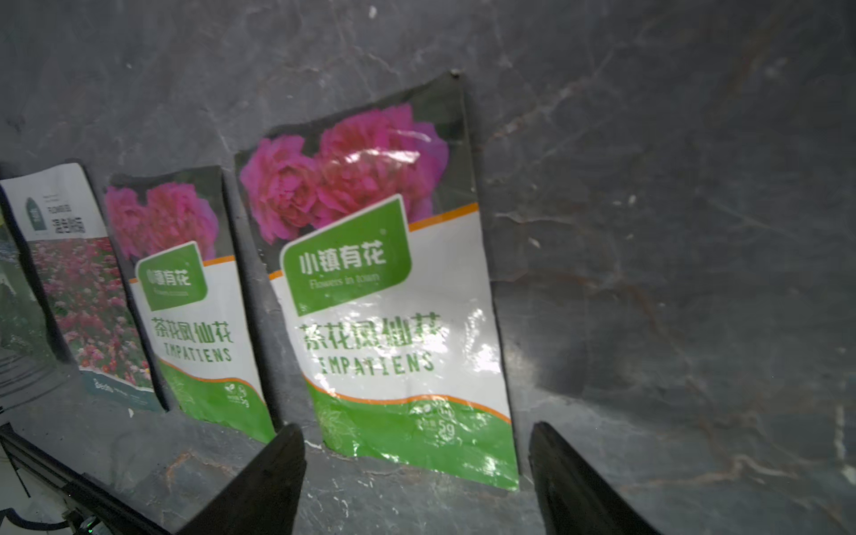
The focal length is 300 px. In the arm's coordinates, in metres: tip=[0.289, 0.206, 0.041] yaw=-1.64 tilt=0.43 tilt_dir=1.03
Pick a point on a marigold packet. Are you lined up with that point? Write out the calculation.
Marigold packet: pixel (93, 309)
Spot straight below the gripper: (449, 379)
Error right in the image: about -0.276 m
Error up in the image: about -0.018 m, after correcting for the viewing angle (in raw pixels, the point is above the landing spot)
Image right, in the arm's axes = (cos(yaw), sin(yaw)) = (cos(-1.64), sin(-1.64)) = (-0.069, -0.998)
Image up, in the arm's axes = (-sin(yaw), cos(yaw)) = (0.998, -0.069)
Move = error right * image right + error up * image up = -0.276 * (-0.069, -0.998) + (-0.018) * (0.998, -0.069) = (0.001, 0.277) m
Goal = tip + move = (0.289, 0.206) + (0.001, 0.277) = (0.290, 0.483) m
Distance to move = sqrt(0.001^2 + 0.277^2) = 0.277 m
Lined up (within 0.02 m)? 0.277 >= 0.02, so no
